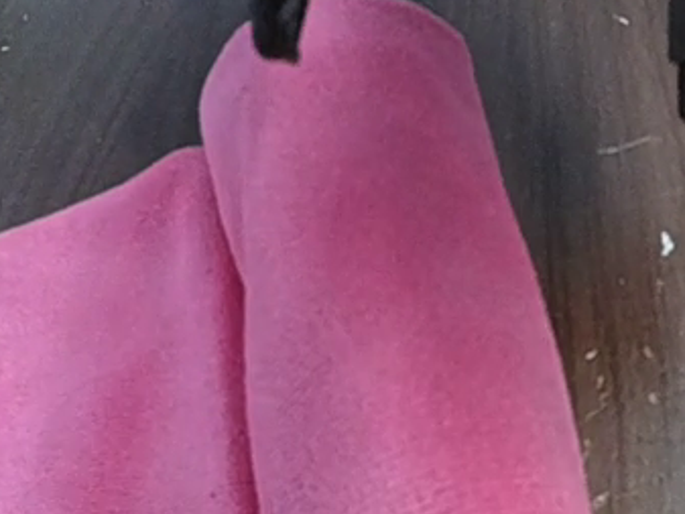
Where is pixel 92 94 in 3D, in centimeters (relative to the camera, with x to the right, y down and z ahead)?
(-9.5, -6.2, 24.5)

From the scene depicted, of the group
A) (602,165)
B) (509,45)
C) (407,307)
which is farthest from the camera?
(509,45)

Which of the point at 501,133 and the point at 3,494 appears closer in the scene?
the point at 3,494

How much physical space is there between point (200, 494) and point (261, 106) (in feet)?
0.246

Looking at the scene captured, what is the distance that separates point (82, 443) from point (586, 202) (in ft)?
0.436

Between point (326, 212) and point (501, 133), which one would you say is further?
point (501, 133)

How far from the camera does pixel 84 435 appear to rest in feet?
0.485

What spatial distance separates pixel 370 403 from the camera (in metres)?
0.083

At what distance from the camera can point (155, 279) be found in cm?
16.7

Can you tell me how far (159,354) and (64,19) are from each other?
211 millimetres

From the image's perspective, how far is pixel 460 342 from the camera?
0.287 feet

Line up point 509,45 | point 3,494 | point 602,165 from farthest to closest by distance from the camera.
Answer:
1. point 509,45
2. point 602,165
3. point 3,494

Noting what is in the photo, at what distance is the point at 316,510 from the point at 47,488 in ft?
0.292

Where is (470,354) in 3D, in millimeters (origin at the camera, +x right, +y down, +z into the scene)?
(17, 13, 87)

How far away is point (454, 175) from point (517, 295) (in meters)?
0.024

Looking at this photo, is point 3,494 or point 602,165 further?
point 602,165

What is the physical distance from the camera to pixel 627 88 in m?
0.180

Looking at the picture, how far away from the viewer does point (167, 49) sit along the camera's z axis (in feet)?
0.813

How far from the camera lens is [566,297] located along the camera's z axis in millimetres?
146

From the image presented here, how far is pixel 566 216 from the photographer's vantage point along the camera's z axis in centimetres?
15.9

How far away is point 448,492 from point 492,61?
155 millimetres

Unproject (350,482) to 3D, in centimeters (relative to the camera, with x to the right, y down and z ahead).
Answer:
(0.1, 2.7, 8.1)

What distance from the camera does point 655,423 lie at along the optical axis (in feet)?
0.408
